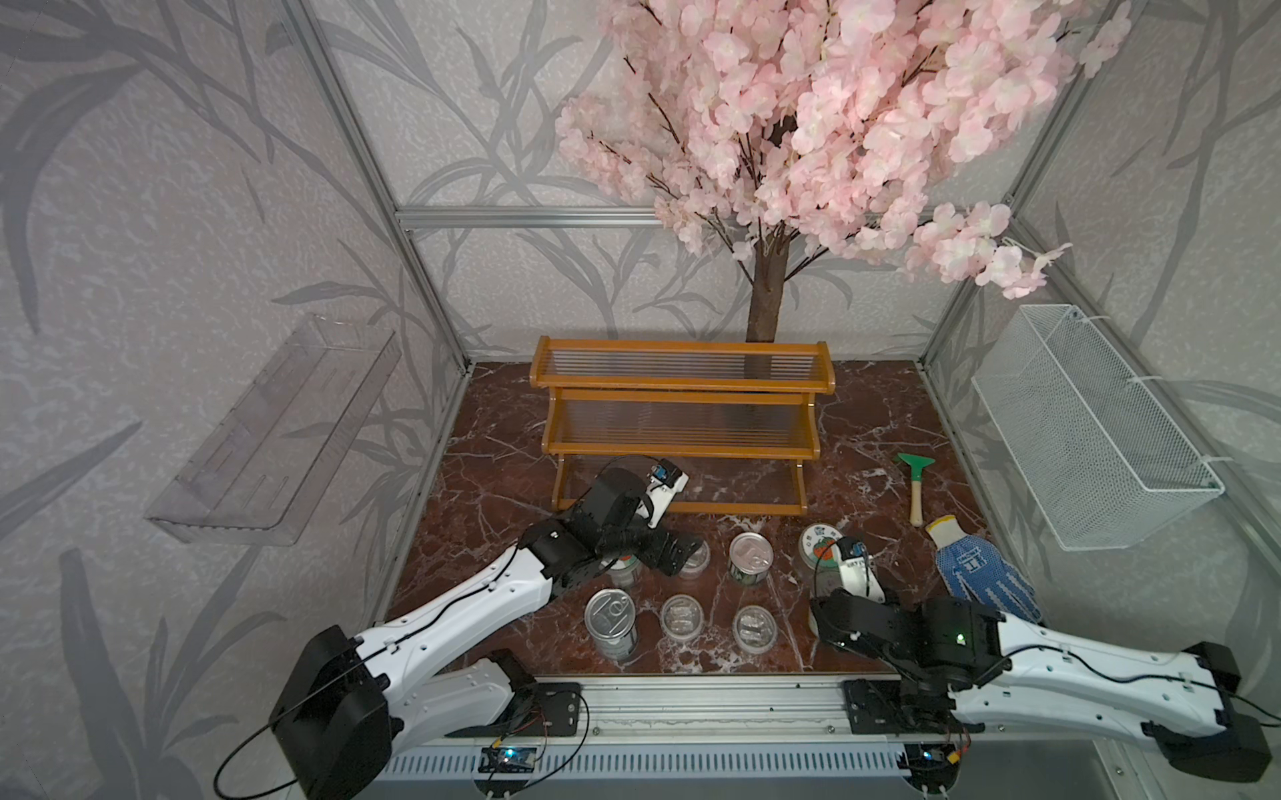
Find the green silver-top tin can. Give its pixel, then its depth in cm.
(750, 553), 85.4 cm
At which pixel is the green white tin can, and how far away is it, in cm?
(611, 615), 73.5 cm
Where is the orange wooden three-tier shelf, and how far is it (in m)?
(736, 418), 1.130 m
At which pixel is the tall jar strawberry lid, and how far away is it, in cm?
(629, 572), 82.4 cm
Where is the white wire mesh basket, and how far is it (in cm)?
(1107, 456), 62.3 cm
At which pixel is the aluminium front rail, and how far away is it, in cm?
(805, 711), 76.7 cm
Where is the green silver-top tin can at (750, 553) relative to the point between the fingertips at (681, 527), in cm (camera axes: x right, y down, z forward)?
12.2, 6.3, 6.4
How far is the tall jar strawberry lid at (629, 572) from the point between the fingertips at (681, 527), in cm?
12.6
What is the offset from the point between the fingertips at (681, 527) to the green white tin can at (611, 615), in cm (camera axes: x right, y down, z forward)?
-10.6, 11.9, -5.5
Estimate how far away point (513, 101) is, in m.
0.83
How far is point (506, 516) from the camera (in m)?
0.97
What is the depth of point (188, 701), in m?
0.58
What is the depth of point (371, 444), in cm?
93.4
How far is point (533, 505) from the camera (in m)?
0.98
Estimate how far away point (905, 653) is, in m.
0.54
